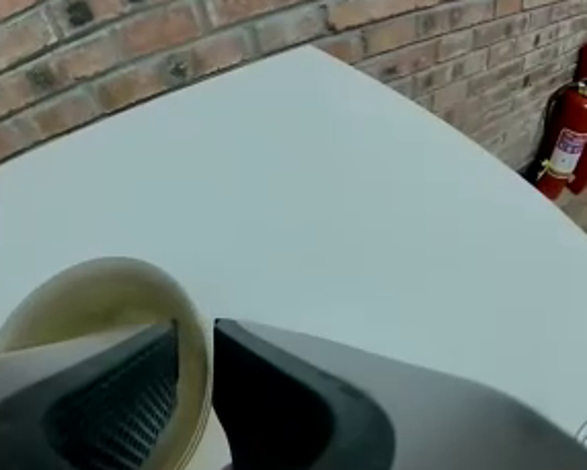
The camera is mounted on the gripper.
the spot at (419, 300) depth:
0.193 m
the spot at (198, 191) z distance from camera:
0.257 m
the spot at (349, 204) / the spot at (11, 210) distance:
0.355 m
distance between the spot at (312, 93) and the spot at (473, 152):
0.178 m
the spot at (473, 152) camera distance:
0.257 m
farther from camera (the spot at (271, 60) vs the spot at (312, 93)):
the spot at (271, 60)
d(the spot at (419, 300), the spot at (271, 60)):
0.368 m
